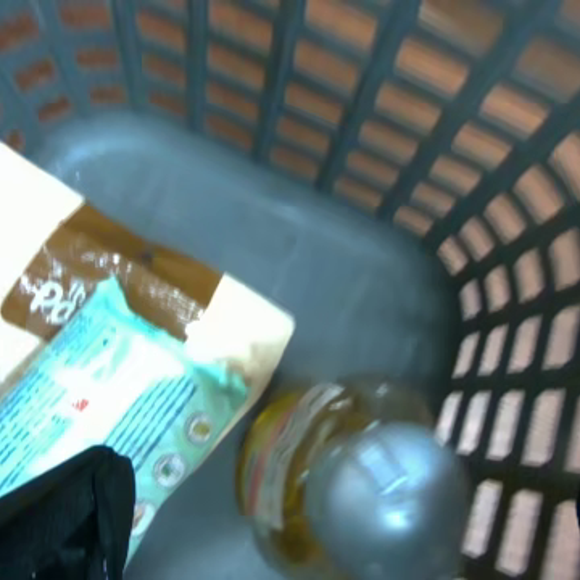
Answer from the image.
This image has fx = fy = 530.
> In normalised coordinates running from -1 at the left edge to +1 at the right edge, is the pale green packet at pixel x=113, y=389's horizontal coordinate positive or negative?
negative
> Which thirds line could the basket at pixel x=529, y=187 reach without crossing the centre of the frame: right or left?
right
